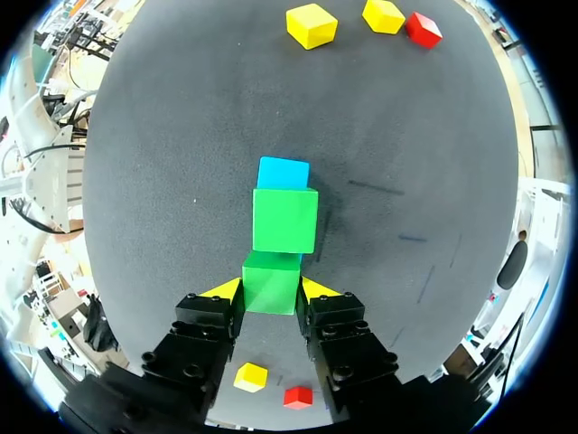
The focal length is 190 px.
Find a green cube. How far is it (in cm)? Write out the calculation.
Location: (284, 212)
Edges: (253, 221), (316, 221)
Span in pixels = 316 - 253 = 63 px
True span ≈ 2.9 cm
Distance from the camera = focal length × true span / span in pixels = 190 × 2.9 / 63 = 8.7 cm
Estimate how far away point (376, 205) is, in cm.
13.7
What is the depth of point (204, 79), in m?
0.132
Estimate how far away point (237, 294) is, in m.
0.091
